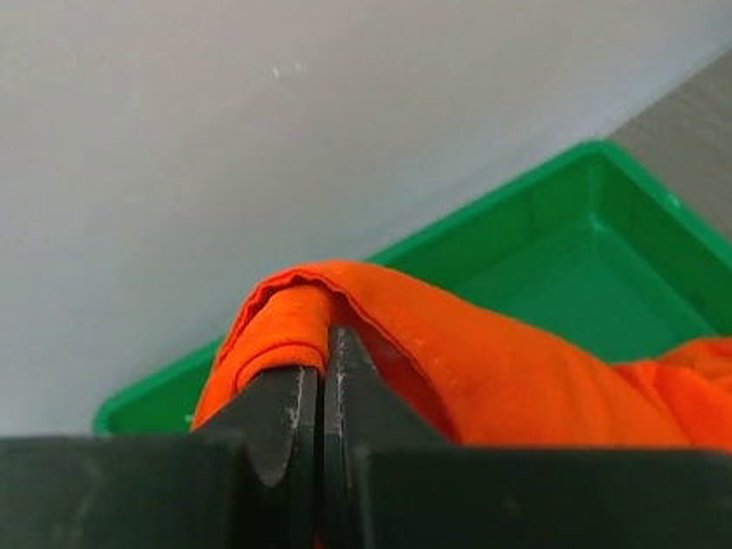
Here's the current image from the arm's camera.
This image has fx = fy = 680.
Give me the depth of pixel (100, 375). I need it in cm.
Roughly 45.3 centimeters from the viewpoint.
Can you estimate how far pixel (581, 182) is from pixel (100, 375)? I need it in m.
roughly 0.344 meters
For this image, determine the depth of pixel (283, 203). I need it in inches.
Roughly 17.3 inches from the viewpoint.
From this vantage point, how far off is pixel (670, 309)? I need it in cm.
The depth is 42.2 centimeters.
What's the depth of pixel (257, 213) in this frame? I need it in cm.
It's 43.5 centimeters away.
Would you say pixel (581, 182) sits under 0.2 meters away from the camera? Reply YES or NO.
NO
